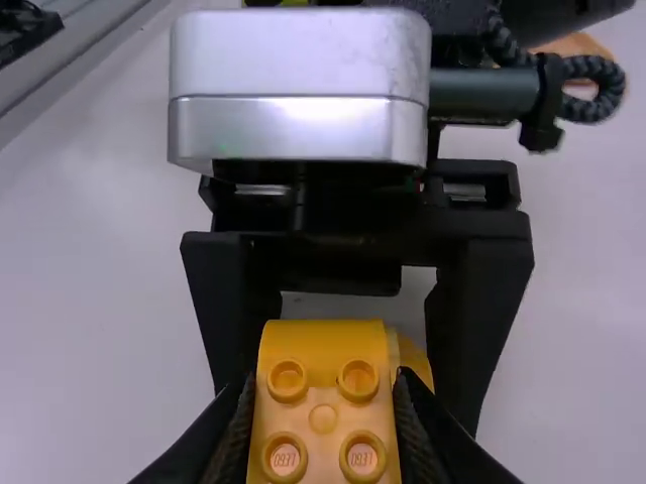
Tell me the distance from the camera to the yellow block seen at (323, 388).
[a] 5.5 inches
[b] 2.3 inches
[c] 3.5 inches
-> c
does the surface at (292, 450) sit closer to the lens than the surface at (9, 322) does
[a] No
[b] Yes
-> b
Estimate how far the surface at (345, 419) lies from the yellow block seen at (323, 388) in the physical scene.
-> 0.3 inches
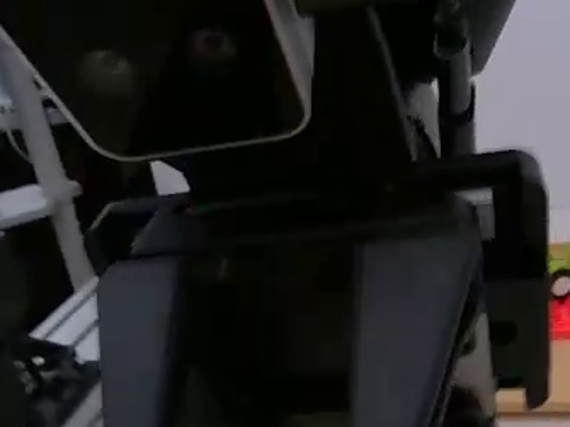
Tell me the distance from the camera to the surface at (371, 67).
[a] 2.5 inches
[b] 4.9 inches
-> b
does the surface at (147, 284) sit closer to the lens than the surface at (451, 140) does
[a] No
[b] Yes
-> b
Estimate how far the surface at (147, 284) lies from the surface at (371, 67) in the physical scene.
[a] 2.3 inches
[b] 1.1 inches
[c] 0.5 inches
[d] 4.9 inches
-> a
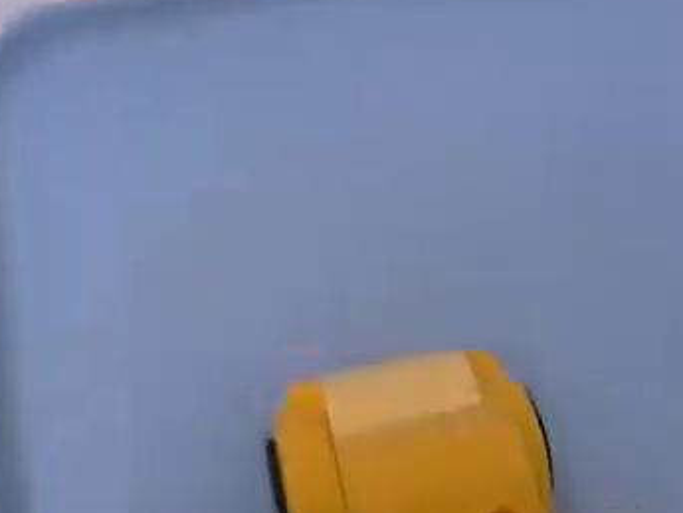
Tell me the distance from the camera to the blue tray seen at (129, 258).
[a] 1.9 inches
[b] 5.0 inches
[c] 3.1 inches
[d] 8.1 inches
-> d
does the surface at (404, 482) sit closer to the lens than the surface at (0, 412) does
[a] No
[b] Yes
-> b
Estimate how far the blue tray seen at (129, 258) lies from the surface at (426, 42) in the physical scene.
[a] 2.2 inches
[b] 1.1 inches
[c] 4.1 inches
-> c
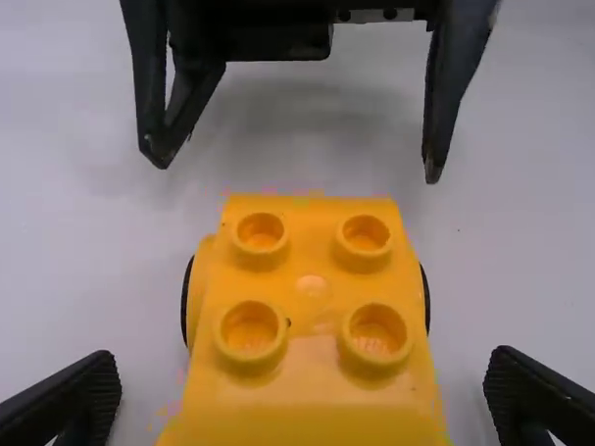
Tell me the distance from the camera to the surface at (195, 400).
[a] 4.6 inches
[b] 2.5 inches
[c] 8.5 inches
-> b
does the taxi seen at (308, 286) sit closer to the lens than the surface at (579, 73) does
[a] No
[b] Yes
-> b
Estimate how far the surface at (203, 225) lies from the taxi seen at (308, 286) in the physical scene.
[a] 5.7 inches
[b] 3.0 inches
-> b
